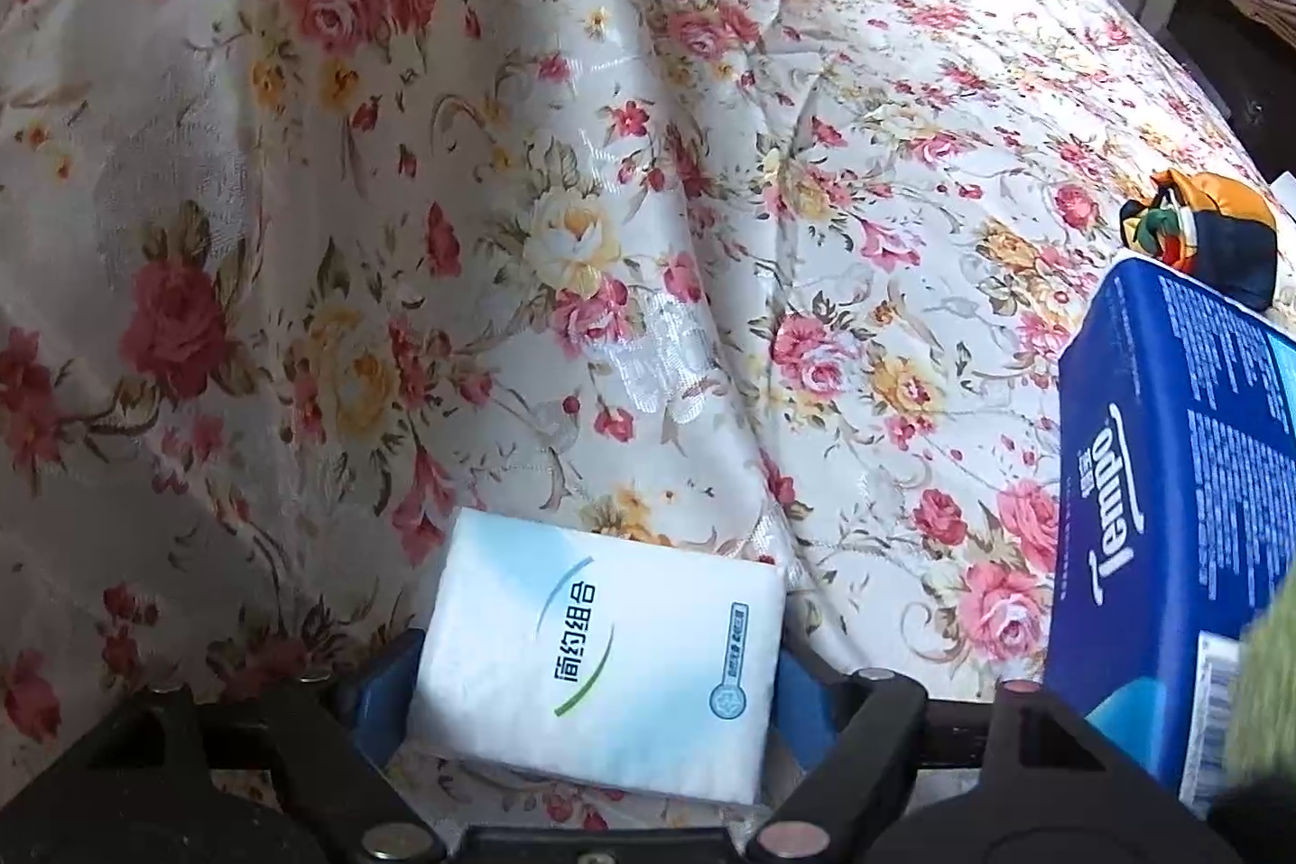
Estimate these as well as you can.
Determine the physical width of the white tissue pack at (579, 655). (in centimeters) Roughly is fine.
4 cm
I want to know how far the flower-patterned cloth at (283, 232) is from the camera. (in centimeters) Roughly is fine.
11 cm
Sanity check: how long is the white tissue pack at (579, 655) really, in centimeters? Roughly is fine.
6 cm
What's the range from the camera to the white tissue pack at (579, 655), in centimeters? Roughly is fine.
11 cm
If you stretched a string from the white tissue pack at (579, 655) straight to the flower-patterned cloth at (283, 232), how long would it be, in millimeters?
93 mm
